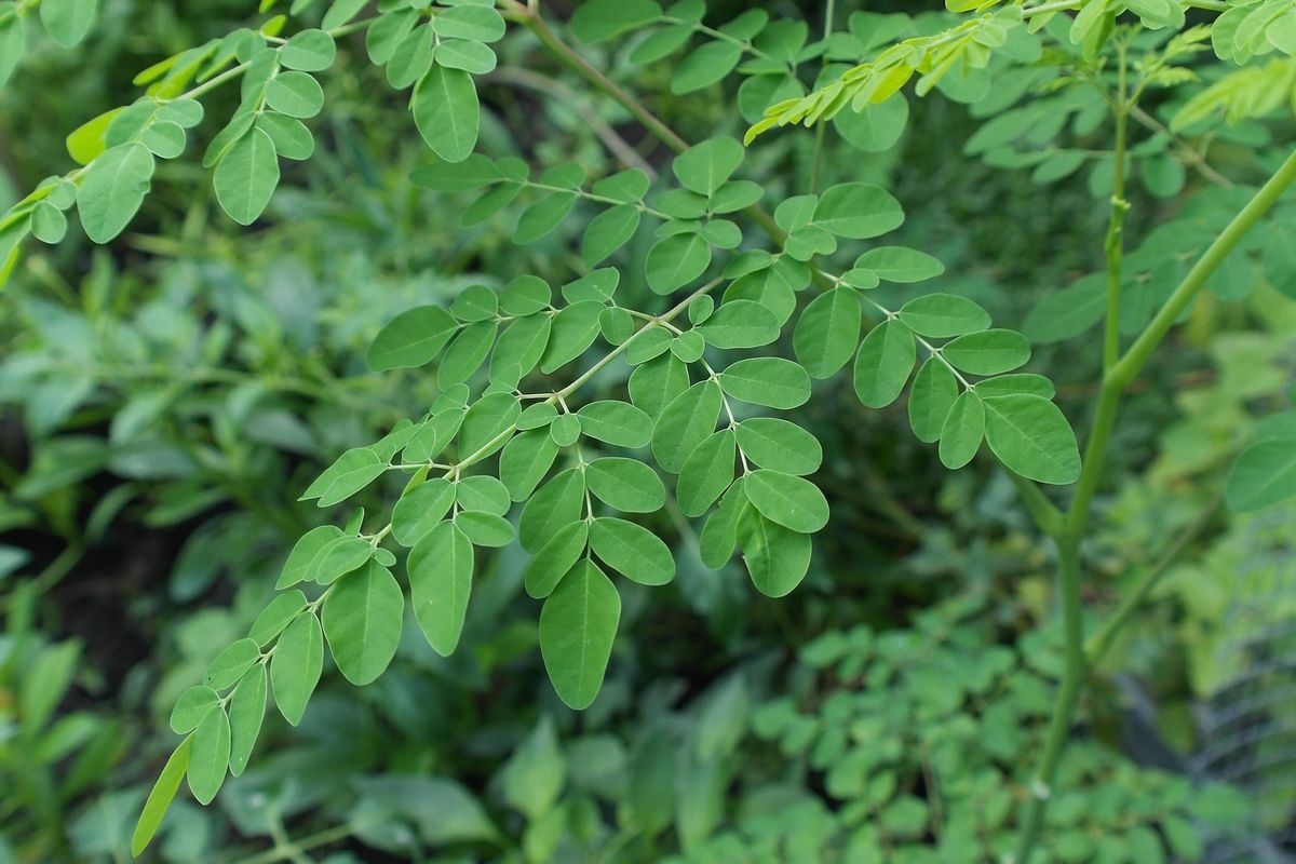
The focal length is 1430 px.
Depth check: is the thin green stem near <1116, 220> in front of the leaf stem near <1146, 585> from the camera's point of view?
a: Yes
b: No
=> a
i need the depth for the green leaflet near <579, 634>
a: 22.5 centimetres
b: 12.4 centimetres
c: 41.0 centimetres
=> a
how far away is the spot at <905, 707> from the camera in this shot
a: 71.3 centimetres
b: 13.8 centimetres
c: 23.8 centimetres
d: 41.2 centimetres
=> d
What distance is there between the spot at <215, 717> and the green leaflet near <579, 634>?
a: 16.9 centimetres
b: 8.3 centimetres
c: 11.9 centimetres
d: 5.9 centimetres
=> d
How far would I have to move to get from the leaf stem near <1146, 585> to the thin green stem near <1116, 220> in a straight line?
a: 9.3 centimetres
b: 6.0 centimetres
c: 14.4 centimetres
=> a
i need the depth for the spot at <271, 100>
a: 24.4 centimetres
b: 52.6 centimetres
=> a
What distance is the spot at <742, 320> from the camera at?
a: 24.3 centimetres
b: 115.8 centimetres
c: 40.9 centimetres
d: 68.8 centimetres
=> a
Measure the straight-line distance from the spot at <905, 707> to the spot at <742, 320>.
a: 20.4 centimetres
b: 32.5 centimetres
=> a
